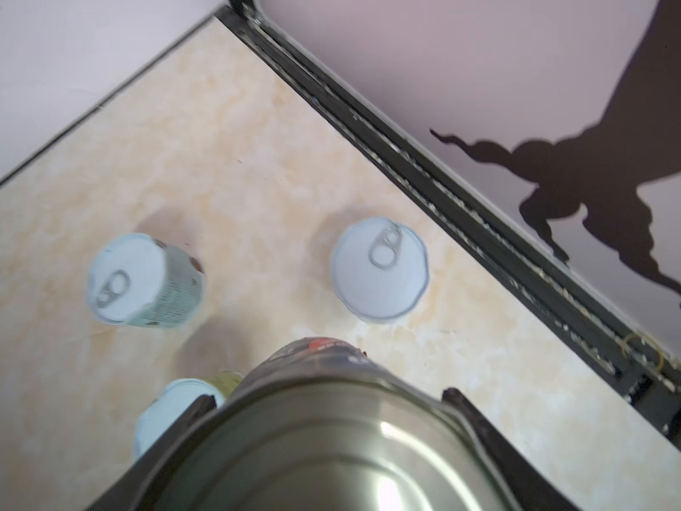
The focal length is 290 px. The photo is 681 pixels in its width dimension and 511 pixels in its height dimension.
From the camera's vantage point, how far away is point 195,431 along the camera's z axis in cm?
6.2

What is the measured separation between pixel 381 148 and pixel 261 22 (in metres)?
0.306

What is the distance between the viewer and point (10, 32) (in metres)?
0.313

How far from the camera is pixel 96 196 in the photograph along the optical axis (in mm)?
339

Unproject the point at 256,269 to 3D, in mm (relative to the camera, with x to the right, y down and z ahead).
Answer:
(-88, 13, 291)

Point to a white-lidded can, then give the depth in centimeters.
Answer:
[379, 268], 21.7 centimeters

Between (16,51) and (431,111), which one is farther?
(16,51)

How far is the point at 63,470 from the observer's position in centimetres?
26.3

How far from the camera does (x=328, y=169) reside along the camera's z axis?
312 millimetres

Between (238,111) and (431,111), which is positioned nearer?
(431,111)

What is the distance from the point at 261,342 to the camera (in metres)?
0.272

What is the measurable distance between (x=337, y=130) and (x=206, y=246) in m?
0.190

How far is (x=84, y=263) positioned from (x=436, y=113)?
16.55 inches

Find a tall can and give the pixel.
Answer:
[330, 452]

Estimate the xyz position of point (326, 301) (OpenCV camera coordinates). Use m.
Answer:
(-0.015, 0.040, 0.275)

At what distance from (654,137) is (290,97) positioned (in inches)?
12.65

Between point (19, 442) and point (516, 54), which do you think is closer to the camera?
point (516, 54)

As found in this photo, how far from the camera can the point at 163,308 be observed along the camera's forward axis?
0.801ft

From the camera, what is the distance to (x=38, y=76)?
13.85 inches
